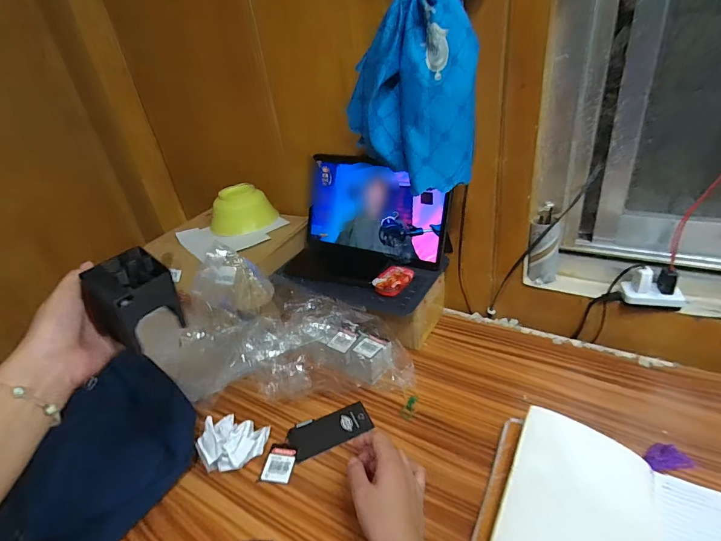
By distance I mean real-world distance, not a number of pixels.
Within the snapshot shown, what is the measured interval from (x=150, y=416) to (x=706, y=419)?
0.69m

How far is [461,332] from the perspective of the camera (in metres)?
0.67

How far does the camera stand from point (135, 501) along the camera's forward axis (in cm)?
46.3

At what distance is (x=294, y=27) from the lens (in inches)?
25.04

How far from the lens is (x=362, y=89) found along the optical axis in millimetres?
526

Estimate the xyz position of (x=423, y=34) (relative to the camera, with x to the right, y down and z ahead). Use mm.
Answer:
(72, -269, 455)

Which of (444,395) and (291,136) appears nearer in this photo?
(444,395)

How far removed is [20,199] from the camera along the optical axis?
860mm

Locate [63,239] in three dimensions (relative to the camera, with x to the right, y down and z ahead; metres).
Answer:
(-0.689, -0.072, 0.924)

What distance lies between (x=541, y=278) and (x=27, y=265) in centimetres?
105.0

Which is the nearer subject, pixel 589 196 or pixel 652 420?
pixel 652 420

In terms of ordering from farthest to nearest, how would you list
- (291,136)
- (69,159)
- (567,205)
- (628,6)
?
(69,159), (291,136), (567,205), (628,6)

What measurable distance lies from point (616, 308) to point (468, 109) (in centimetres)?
37.6

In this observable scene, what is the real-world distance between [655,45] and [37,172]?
45.04 inches

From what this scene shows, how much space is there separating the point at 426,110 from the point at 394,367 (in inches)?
14.08

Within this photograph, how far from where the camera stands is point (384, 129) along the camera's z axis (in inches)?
20.07

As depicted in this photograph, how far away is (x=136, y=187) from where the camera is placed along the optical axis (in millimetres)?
1065

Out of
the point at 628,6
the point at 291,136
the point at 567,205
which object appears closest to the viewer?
the point at 628,6

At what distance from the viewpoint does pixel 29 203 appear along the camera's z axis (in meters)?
0.87

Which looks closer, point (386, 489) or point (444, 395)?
point (386, 489)

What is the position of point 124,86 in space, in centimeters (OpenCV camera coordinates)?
(-52.6, -41.0, 89.0)

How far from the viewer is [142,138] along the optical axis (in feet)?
3.09

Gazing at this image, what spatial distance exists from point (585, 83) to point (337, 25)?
1.194ft
